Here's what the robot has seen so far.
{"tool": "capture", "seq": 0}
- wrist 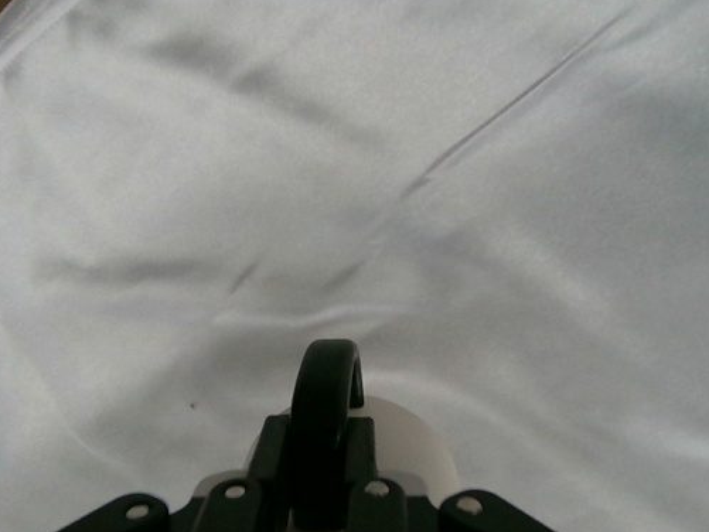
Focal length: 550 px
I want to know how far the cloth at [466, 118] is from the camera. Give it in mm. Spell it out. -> two hundred twenty-nine millimetres
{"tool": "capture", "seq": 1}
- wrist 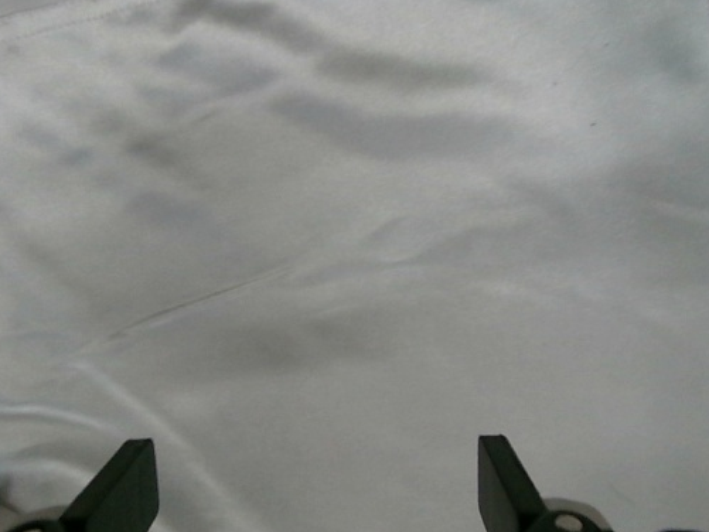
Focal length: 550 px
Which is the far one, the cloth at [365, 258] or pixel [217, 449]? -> pixel [217, 449]
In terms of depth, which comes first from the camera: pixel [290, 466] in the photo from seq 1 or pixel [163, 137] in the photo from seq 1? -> pixel [163, 137] in the photo from seq 1
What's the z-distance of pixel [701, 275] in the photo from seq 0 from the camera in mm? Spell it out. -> two hundred thirty-three millimetres
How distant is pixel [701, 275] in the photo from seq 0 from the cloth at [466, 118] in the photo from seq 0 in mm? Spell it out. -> one hundred twenty-two millimetres
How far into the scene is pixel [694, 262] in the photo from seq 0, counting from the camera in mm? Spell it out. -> two hundred thirty-two millimetres
